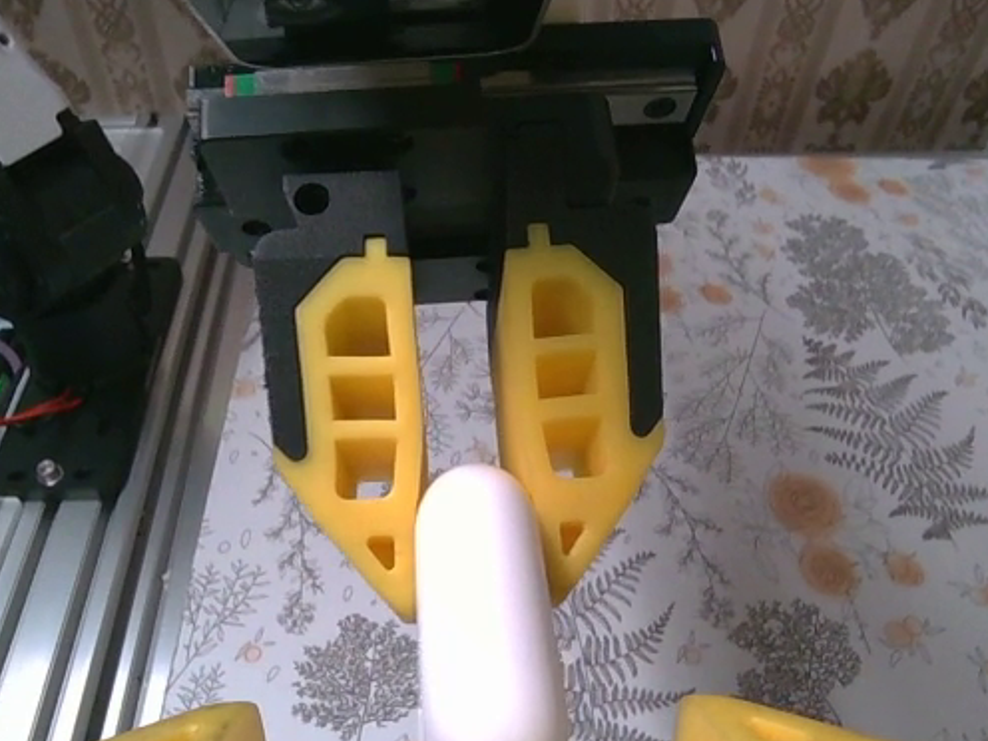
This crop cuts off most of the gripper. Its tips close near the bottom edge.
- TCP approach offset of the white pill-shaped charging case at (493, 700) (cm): 1.2
